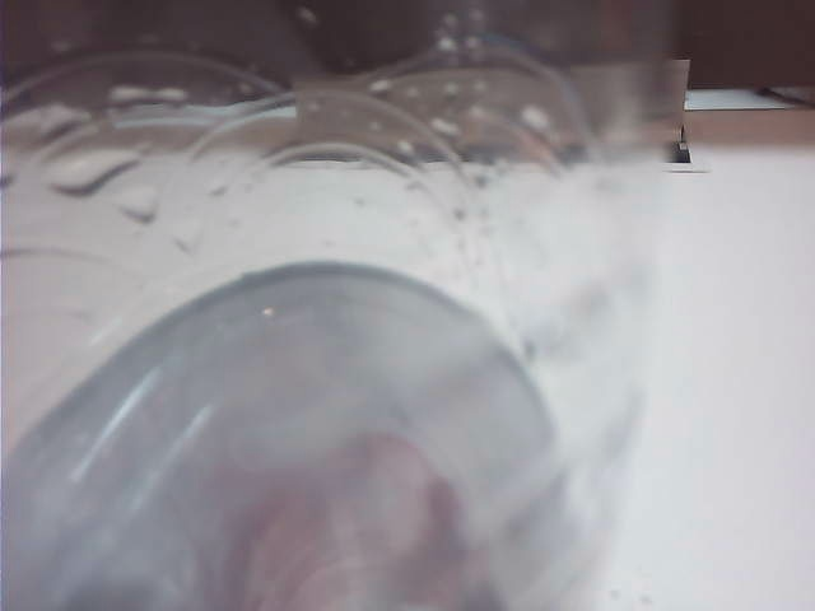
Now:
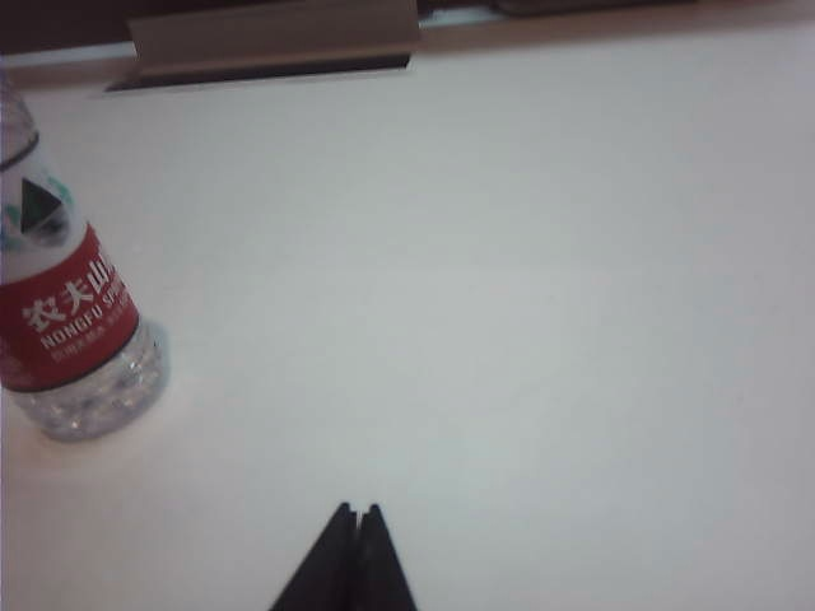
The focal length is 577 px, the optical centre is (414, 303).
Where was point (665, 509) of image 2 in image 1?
out of view
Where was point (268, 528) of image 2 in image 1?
out of view
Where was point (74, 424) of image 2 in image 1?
out of view
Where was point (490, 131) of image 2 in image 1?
out of view
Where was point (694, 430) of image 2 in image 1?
out of view
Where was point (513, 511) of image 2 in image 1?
out of view
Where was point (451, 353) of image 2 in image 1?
out of view
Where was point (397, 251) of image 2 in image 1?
out of view
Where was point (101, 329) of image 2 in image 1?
out of view
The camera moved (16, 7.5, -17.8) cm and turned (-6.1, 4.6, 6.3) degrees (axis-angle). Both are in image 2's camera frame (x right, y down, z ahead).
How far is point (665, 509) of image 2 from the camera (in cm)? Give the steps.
Same point in image 1: out of view, so can't triangulate
Depth ≈ 20.3 cm
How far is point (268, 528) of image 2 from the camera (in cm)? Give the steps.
Same point in image 1: out of view, so can't triangulate
Depth ≈ 21.9 cm
